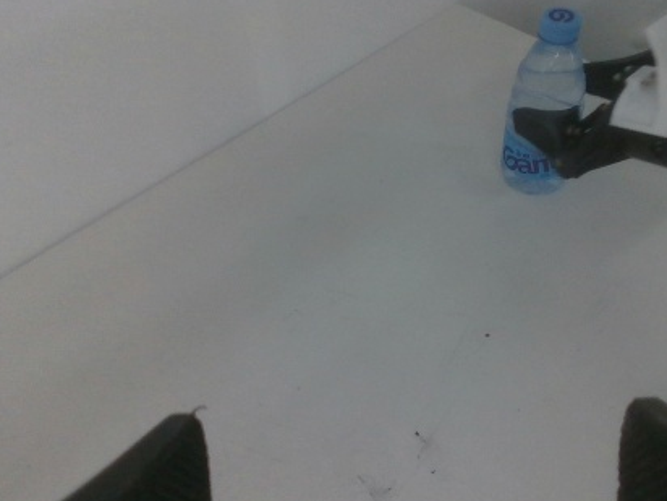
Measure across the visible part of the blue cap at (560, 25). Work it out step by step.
Real span ~ 2.9 cm
Opposite edges: (541, 21), (578, 30)
Span in the image = sqrt((578 - 541)**2 + (30 - 21)**2) = 38 px
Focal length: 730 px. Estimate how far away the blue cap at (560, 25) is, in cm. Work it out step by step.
Distance = focal length * real span / span in the image = 730 * 2.9 / 38 = 55.7 cm
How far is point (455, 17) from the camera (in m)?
0.875
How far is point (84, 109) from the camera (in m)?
0.600
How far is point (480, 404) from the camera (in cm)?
53.7
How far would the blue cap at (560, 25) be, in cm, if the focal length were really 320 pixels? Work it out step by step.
Distance = focal length * real span / span in the image = 320 * 2.9 / 38 = 24.4 cm
